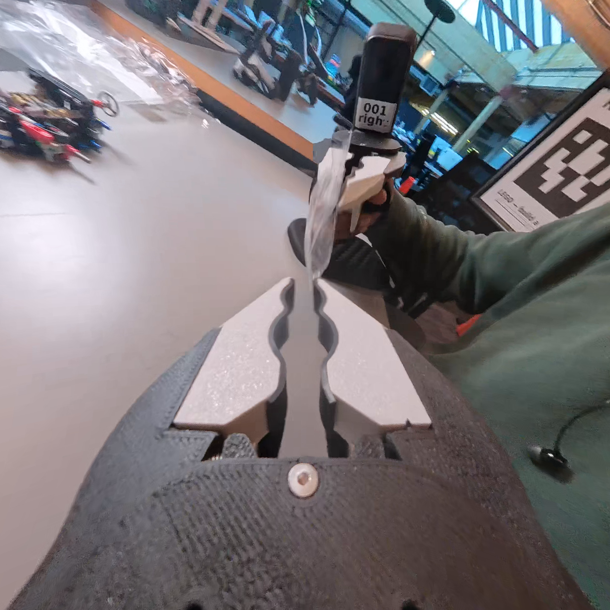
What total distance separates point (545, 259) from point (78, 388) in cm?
47.4

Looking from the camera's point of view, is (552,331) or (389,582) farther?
(552,331)

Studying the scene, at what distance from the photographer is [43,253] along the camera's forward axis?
7.61 inches

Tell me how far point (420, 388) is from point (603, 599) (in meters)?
0.20

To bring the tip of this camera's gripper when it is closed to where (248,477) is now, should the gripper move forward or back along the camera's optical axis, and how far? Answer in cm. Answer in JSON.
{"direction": "back", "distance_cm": 10.2}

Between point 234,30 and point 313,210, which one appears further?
point 234,30

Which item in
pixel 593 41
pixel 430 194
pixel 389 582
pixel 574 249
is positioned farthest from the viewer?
pixel 593 41

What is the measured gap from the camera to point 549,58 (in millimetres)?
4431

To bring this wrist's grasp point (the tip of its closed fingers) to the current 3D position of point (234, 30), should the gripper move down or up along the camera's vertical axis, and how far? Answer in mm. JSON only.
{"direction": "up", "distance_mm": 4300}

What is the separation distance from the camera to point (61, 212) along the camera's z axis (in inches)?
8.81

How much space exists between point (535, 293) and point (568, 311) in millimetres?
61

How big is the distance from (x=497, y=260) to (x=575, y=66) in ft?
21.84

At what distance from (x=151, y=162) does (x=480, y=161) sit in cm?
122.4

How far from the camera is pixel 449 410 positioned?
0.222 ft

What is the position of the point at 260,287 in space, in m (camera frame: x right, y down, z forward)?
(-0.050, -0.020, 0.288)

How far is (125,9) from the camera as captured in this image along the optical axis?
0.54m

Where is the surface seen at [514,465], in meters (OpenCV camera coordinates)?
(0.161, 0.124, 0.197)

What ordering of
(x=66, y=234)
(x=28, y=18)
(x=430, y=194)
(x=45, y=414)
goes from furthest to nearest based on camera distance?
1. (x=430, y=194)
2. (x=28, y=18)
3. (x=66, y=234)
4. (x=45, y=414)

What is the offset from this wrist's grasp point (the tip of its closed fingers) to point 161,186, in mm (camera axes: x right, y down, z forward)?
(-179, -134, 166)

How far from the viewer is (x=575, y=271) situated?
283mm

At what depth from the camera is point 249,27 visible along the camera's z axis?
4.16 m

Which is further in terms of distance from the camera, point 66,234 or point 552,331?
point 552,331

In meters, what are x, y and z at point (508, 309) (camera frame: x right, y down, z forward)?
(0.255, 0.006, 0.320)

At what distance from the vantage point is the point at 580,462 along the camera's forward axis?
17.3 cm

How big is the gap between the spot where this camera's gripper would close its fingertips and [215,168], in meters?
0.36

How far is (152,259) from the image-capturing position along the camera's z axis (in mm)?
239

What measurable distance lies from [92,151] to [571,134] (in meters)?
0.88
